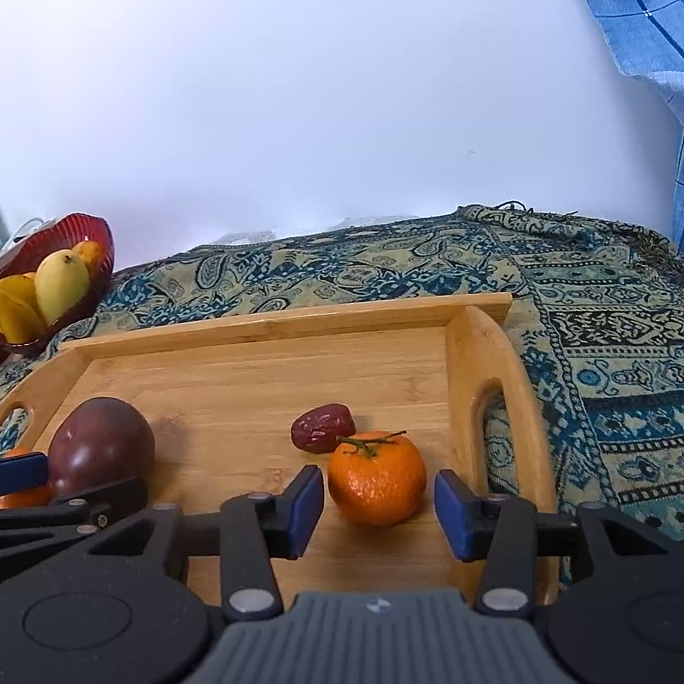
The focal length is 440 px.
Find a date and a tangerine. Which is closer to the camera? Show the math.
Date: at (321, 428), depth ≈ 19.7 cm
Tangerine: at (376, 477), depth ≈ 16.1 cm
Compare the depths: 16.1 < 19.7
Closer: tangerine
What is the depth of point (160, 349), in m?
0.303
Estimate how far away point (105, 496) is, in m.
0.149
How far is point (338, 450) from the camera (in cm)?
17.2
